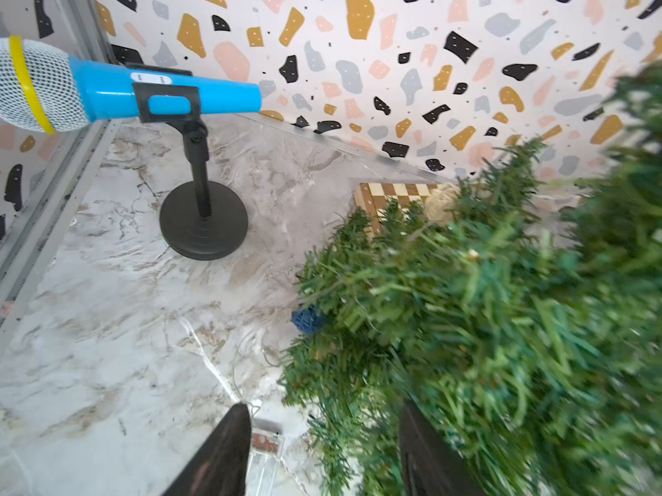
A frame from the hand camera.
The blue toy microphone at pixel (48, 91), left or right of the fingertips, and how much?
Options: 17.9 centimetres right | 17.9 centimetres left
17.9 centimetres left
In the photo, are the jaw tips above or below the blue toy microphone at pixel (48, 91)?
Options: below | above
below
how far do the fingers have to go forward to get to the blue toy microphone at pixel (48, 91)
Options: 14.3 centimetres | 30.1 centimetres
14.3 centimetres
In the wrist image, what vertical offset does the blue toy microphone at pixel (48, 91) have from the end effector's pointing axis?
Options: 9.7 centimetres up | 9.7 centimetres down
9.7 centimetres up
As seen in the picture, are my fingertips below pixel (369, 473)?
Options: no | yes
no
